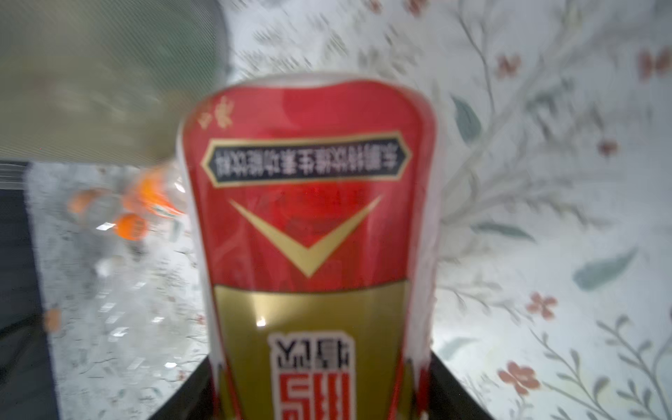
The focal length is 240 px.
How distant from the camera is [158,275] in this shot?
34.0cm

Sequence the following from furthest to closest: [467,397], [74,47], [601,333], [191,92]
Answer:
[191,92] > [74,47] > [601,333] > [467,397]

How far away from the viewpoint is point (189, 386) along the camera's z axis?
2.54 inches

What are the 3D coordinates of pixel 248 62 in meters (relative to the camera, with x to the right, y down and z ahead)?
(-0.080, -0.143, 0.252)

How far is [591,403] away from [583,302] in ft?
0.175

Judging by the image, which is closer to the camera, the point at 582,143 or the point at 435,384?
the point at 435,384

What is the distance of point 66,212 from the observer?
49.6cm

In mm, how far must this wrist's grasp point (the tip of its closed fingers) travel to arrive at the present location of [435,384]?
44

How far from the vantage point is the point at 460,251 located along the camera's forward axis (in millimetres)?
164

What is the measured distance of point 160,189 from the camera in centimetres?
22.9

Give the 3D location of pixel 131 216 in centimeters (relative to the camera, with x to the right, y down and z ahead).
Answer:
(-24.7, 1.4, 30.4)

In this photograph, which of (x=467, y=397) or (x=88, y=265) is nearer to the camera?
(x=467, y=397)

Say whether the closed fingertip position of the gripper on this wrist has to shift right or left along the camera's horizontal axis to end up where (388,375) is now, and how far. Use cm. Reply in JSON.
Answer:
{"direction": "right", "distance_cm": 1.7}

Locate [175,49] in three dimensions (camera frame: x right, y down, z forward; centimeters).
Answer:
(-13.6, -13.4, 21.6)

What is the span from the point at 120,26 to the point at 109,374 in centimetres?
52.7

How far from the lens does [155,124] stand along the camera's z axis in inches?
8.97

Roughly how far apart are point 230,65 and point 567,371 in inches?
14.33

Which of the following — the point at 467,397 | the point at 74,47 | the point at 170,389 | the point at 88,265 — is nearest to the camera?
the point at 467,397

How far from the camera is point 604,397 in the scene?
133 mm

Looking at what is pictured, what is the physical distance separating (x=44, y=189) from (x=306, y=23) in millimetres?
734

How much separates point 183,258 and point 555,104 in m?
0.386

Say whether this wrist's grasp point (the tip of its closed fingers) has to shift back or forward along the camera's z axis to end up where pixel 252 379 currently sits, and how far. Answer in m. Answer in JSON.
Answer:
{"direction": "back", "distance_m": 0.039}

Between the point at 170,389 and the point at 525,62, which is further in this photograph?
the point at 170,389

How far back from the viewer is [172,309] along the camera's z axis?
1.070ft

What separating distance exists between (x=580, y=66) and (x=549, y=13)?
0.117ft

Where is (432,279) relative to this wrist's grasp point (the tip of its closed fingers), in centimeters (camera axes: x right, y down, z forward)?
(7.9, -0.1, 7.5)

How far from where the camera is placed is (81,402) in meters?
0.483
